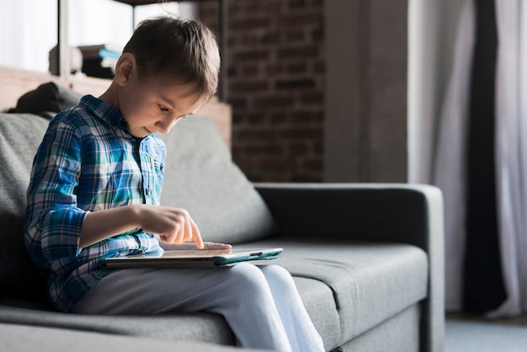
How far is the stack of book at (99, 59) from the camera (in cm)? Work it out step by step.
Endpoints: (80, 52), (120, 52)
Real size ≈ 13.2 cm
Apparent size = 120 - 80 = 40 px
Focal length ≈ 700 px
Depth = focal length × real size / apparent size = 700 × 13.2 / 40 = 231.0 cm
